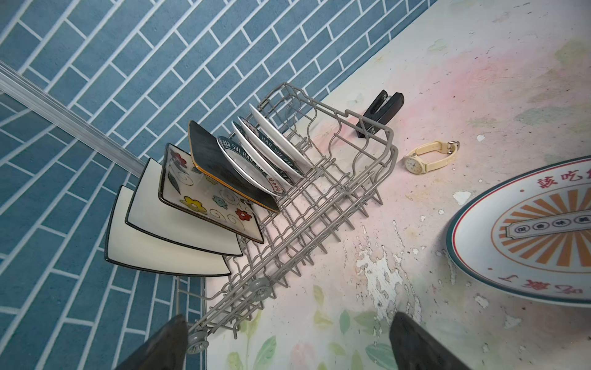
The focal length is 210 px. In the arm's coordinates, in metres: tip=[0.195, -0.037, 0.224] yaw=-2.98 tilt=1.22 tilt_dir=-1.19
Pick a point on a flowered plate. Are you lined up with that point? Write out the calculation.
Flowered plate: pixel (189, 190)
Where the gripper would land if it went straight down: (386, 355)
Gap right in the picture ~ -0.236 m
Gap up in the picture ~ 0.219 m
Picture right, in the arm's axes = (cos(yaw), sin(yaw)) = (cos(-2.98), sin(-2.98)) = (-0.987, -0.161)
Picture up, in the arm's axes = (-sin(yaw), cos(yaw)) = (0.161, -0.987)
Move = gap right * picture right + gap up * picture up = -0.236 * (-0.987, -0.161) + 0.219 * (0.161, -0.987) = (0.268, -0.178) m
New position = tip + move = (0.195, -0.037) + (0.268, -0.178) = (0.463, -0.215) m
Length of the move = sqrt(0.268**2 + (-0.178)**2) = 0.322 m
Lined up (within 0.02 m)? 0.322 >= 0.02, so no
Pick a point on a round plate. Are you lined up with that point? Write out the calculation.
Round plate: pixel (251, 176)
Where the gripper would land if it went straight down: (386, 355)
Gap right in the picture ~ -0.149 m
Gap up in the picture ~ 0.255 m
Picture right, in the arm's axes = (cos(yaw), sin(yaw)) = (cos(-2.98), sin(-2.98)) = (-0.987, -0.161)
Picture up, in the arm's axes = (-sin(yaw), cos(yaw)) = (0.161, -0.987)
Move = gap right * picture right + gap up * picture up = -0.149 * (-0.987, -0.161) + 0.255 * (0.161, -0.987) = (0.188, -0.228) m
New position = tip + move = (0.195, -0.037) + (0.188, -0.228) = (0.383, -0.265) m
Length of the move = sqrt(0.188**2 + (-0.228)**2) = 0.296 m
Lined up (within 0.02 m)? 0.296 >= 0.02, so no
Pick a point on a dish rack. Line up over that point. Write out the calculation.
Dish rack: pixel (354, 162)
Where the gripper would land if it went straight down: (386, 355)
Gap right in the picture ~ 0.024 m, ignoring height (the point only appears left of the landing spot because of the viewpoint)
Gap up in the picture ~ 0.282 m
Picture right, in the arm's axes = (cos(yaw), sin(yaw)) = (cos(-2.98), sin(-2.98)) = (-0.987, -0.161)
Picture up, in the arm's axes = (-sin(yaw), cos(yaw)) = (0.161, -0.987)
Move = gap right * picture right + gap up * picture up = 0.024 * (-0.987, -0.161) + 0.282 * (0.161, -0.987) = (0.022, -0.282) m
New position = tip + move = (0.195, -0.037) + (0.022, -0.282) = (0.217, -0.319) m
Length of the move = sqrt(0.022**2 + (-0.282)**2) = 0.283 m
Lined up already (within 0.02 m)? 0.283 >= 0.02, so no
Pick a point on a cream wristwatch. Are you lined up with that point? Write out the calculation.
Cream wristwatch: pixel (417, 166)
Where the gripper would land if it went straight down: (386, 355)
Gap right in the picture ~ 0.113 m
Gap up in the picture ~ 0.218 m
Picture right, in the arm's axes = (cos(yaw), sin(yaw)) = (cos(-2.98), sin(-2.98)) = (-0.987, -0.161)
Picture up, in the arm's axes = (-sin(yaw), cos(yaw)) = (0.161, -0.987)
Move = gap right * picture right + gap up * picture up = 0.113 * (-0.987, -0.161) + 0.218 * (0.161, -0.987) = (-0.076, -0.233) m
New position = tip + move = (0.195, -0.037) + (-0.076, -0.233) = (0.119, -0.270) m
Length of the move = sqrt((-0.076)**2 + (-0.233)**2) = 0.245 m
Lined up (within 0.02 m)? 0.245 >= 0.02, so no
